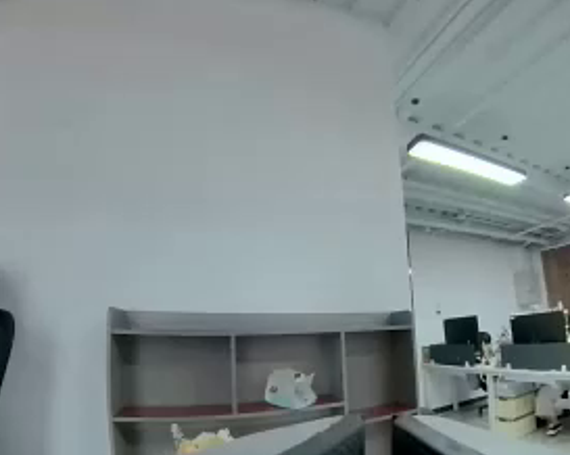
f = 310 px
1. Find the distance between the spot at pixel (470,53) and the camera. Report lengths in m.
1.63 meters.
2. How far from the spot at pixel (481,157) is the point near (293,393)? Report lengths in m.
2.09 meters.
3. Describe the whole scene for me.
A grey shelving unit with open compartments stands in front of a large blank wall, holding a white and pale blue object and, lower down, something yellowish. To the right, the view opens onto a work area with desks, dark monitors and a bright ceiling light. Dark gripper-like parts show at the bottom edge.
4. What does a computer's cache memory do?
It keeps frequently used data close to the processor so it can be reached quickly.
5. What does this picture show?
It shows a grey shelf unit with a few small items against a plain pale wall, with desks and monitors visible off to the right.
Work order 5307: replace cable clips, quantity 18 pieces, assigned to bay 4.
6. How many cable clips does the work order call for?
The work order calls for 18 pieces.
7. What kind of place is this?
An office-like room
